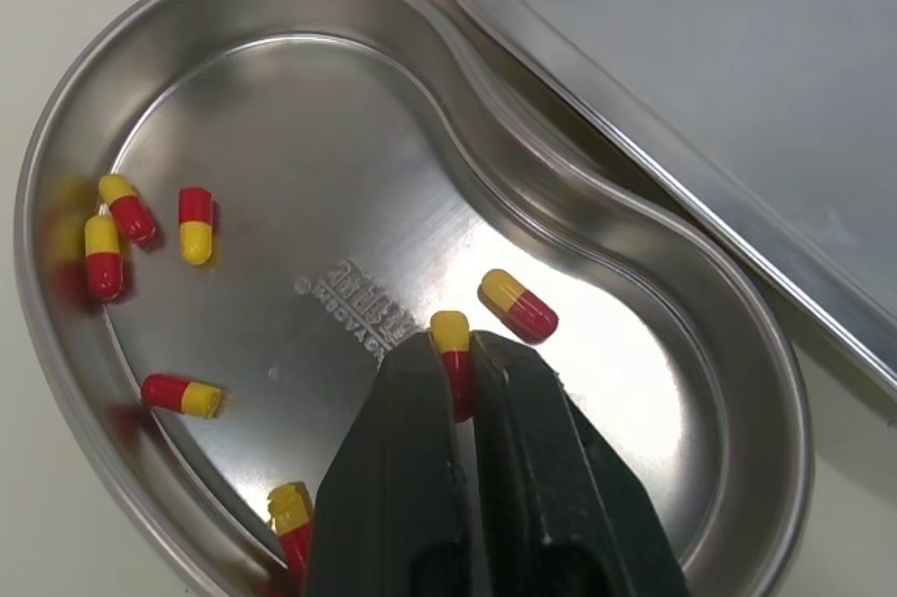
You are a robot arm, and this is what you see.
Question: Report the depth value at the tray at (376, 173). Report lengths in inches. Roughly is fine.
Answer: Roughly 6 in.

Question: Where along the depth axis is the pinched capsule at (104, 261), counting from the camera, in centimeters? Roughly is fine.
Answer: Roughly 14 cm.

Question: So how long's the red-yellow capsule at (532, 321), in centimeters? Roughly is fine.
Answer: Roughly 2 cm.

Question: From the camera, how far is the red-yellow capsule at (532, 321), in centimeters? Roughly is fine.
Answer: Roughly 13 cm.

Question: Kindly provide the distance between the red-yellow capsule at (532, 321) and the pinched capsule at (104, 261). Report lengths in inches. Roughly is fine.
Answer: Roughly 4 in.

